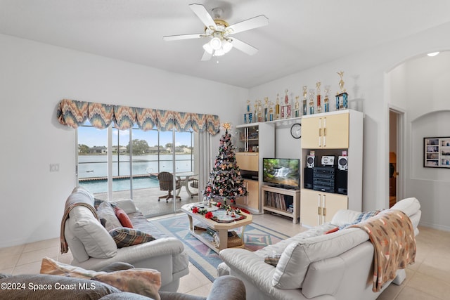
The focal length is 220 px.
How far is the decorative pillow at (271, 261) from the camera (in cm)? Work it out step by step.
Opposite edges: (264, 258), (279, 258)
Physical span: about 11.7 cm
Apparent span = 279 - 264 = 15 px
Depth = focal length * physical span / apparent span = 220 * 11.7 / 15 = 171.6 cm
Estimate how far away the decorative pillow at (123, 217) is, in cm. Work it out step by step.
Opposite edges: (116, 207), (129, 228)
Physical span: about 27.5 cm
Apparent span = sqrt((129 - 116)^2 + (228 - 207)^2) = 25 px
Depth = focal length * physical span / apparent span = 220 * 27.5 / 25 = 242.0 cm
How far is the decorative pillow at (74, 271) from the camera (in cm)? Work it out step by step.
Opposite edges: (40, 265), (105, 272)
Physical span: about 31.1 cm
Apparent span = sqrt((105 - 40)^2 + (272 - 265)^2) = 65 px
Depth = focal length * physical span / apparent span = 220 * 31.1 / 65 = 105.3 cm
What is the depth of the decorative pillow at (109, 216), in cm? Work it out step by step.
Opposite edges: (102, 201), (115, 228)
Physical span: about 31.6 cm
Apparent span = sqrt((115 - 102)^2 + (228 - 201)^2) = 30 px
Depth = focal length * physical span / apparent span = 220 * 31.6 / 30 = 231.7 cm
